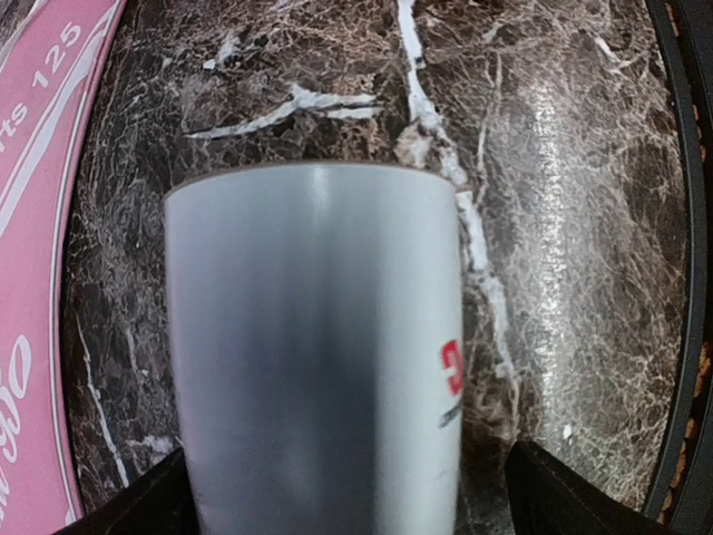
[request] Teleop question: on the wrist feed, do I drive up or down to aim at the pink cover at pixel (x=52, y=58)?
[reply] up
[request] Forward distance along the gripper's axis, fingertips to the pink cover in mm? Number only.
[reply] 116
[request] left shift needed to align gripper with the pink cover?
[reply] yes
